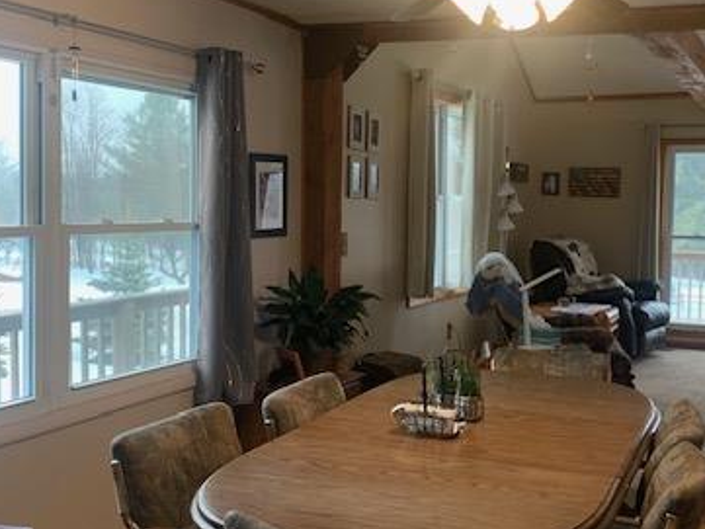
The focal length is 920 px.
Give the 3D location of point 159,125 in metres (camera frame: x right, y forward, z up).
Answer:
(-0.82, 3.97, 0.59)

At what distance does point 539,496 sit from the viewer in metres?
2.07

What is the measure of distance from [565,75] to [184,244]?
5026 mm

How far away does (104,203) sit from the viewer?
3673 millimetres

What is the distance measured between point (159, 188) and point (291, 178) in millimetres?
1052

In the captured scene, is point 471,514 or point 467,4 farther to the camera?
point 467,4

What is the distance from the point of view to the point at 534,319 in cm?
615

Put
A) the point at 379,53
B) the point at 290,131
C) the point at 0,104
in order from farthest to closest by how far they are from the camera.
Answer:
the point at 379,53 > the point at 290,131 > the point at 0,104

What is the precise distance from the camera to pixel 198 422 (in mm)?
2653

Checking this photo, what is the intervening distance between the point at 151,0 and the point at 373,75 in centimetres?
204

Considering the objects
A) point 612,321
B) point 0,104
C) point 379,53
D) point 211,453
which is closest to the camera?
point 211,453

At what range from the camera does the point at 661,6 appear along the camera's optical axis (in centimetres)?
420

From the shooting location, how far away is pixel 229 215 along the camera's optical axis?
13.4ft

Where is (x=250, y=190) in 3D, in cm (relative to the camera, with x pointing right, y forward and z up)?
(-48, 447, 36)

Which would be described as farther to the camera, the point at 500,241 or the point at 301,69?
the point at 500,241

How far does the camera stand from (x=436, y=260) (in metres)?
6.71

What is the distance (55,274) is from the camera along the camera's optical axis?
3427 mm

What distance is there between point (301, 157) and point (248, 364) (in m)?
1.28

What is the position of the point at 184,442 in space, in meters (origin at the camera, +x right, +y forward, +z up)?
(-0.46, 2.57, -0.49)

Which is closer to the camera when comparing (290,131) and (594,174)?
(290,131)

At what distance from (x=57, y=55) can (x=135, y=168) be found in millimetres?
618

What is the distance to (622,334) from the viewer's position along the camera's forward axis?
716 cm

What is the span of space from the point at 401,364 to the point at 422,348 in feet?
4.70
